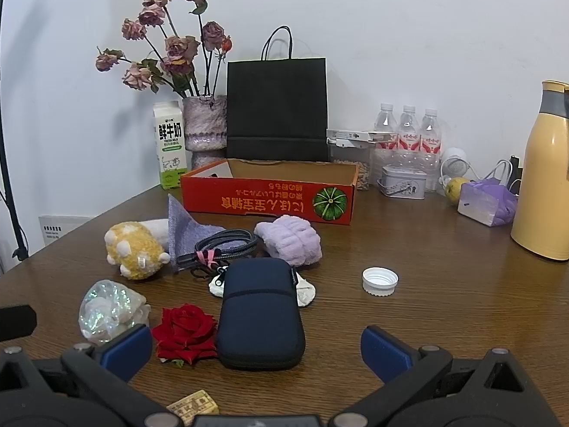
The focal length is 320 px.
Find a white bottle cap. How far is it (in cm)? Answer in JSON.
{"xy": [380, 281], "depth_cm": 33.8}
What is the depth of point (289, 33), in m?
0.725
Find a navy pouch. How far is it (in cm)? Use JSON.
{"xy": [261, 312], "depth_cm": 27.0}
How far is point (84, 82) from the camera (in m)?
0.918
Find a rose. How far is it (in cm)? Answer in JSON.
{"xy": [186, 331], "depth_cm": 24.8}
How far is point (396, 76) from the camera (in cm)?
70.1
